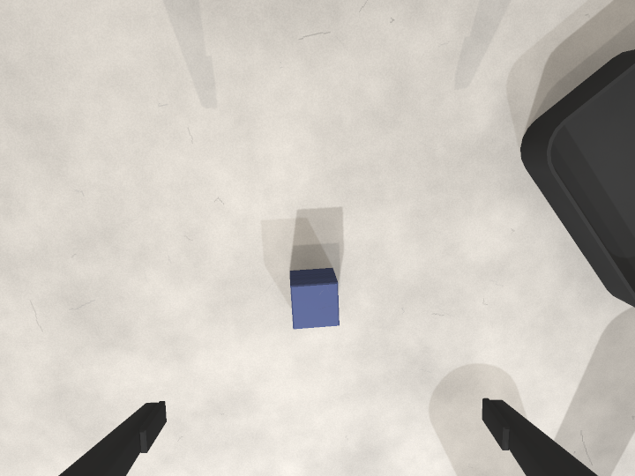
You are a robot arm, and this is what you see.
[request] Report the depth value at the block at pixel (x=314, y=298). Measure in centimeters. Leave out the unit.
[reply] 23.9
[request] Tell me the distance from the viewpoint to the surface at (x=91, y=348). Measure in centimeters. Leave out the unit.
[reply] 26.4
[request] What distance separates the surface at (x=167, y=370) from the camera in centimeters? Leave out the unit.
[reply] 27.2
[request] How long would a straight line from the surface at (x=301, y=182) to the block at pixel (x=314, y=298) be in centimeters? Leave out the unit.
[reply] 6.6
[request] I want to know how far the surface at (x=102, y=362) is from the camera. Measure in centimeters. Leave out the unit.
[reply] 26.7
